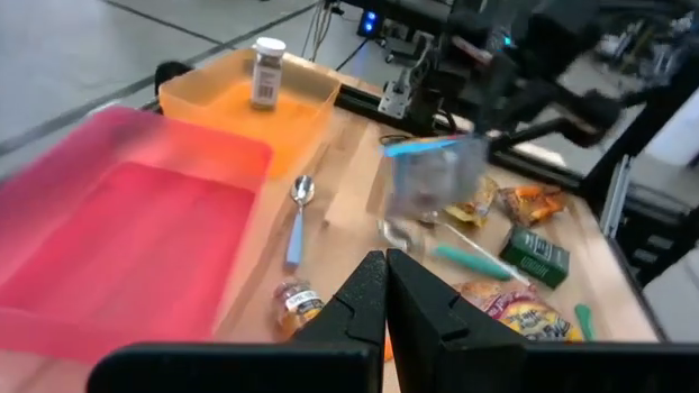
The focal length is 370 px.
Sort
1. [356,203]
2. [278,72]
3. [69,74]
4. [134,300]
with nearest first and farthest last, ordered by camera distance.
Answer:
1. [134,300]
2. [356,203]
3. [278,72]
4. [69,74]

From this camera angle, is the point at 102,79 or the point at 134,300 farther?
the point at 102,79

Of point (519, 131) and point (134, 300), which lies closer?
point (134, 300)

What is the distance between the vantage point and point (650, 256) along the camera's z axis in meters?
0.731

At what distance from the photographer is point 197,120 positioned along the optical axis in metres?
0.450

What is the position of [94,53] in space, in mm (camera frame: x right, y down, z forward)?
(-1743, -981, 2489)

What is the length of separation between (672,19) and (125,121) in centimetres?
54.2

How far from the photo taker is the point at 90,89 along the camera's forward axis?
2163 mm

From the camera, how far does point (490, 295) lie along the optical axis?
38.2 centimetres

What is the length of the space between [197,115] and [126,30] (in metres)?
3.136

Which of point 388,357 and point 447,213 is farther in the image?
point 447,213

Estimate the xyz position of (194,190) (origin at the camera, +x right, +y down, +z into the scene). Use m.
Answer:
(-0.183, -0.007, 0.432)

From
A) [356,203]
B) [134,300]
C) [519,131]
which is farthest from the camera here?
[519,131]

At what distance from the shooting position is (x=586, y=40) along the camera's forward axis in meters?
0.306

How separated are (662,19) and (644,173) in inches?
154.23

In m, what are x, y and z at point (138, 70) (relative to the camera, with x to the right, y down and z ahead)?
(-1.440, -0.864, 2.486)

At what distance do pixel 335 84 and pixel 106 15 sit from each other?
3.321 m

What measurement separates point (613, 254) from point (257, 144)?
57.6 centimetres

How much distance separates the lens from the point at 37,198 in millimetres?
322

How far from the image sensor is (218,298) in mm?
333

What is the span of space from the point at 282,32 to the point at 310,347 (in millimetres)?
4227

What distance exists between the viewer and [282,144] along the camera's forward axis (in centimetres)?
46.4

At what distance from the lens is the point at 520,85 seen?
361mm
